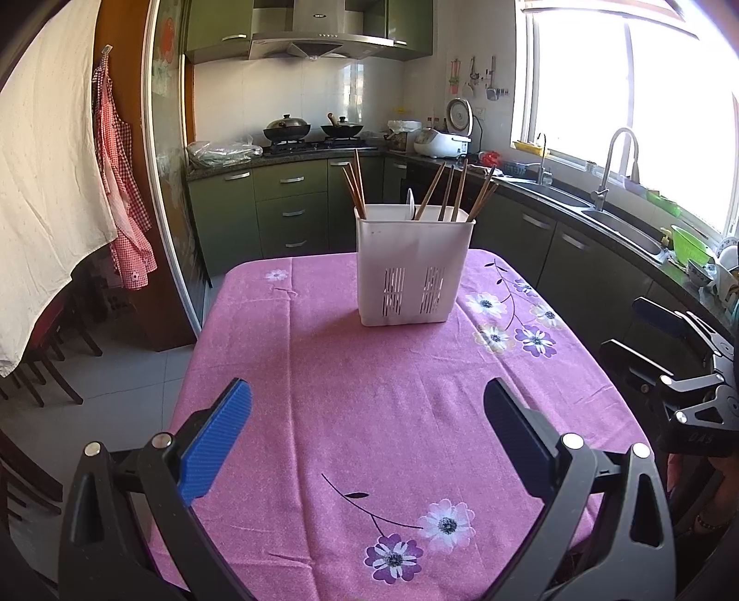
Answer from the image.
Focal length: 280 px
1200 millimetres: is pixel x=233, y=277 farther than that from the camera? (yes/no) Answer: No
Estimate how far from the lens pixel x=460, y=307 is. In mm, please. Leave out the unit. Answer: 442
What's the camera's distance to pixel x=491, y=259? In mm, please. Leave out the unit. Answer: 586
What depth would a depth sensor at the camera report for pixel x=403, y=319? In mm, please. Leave out the unit. Answer: 398
Does pixel x=559, y=217 sit beyond the 2000 millimetres mark from the camera? (yes/no) Answer: No
Which is nearer to the camera, would you say: pixel x=446, y=398 or pixel x=277, y=215? Answer: pixel x=446, y=398
In the actual world, pixel x=277, y=215 is how far from pixel x=460, y=307? In mm, please. Leave out the unit. Answer: 1536
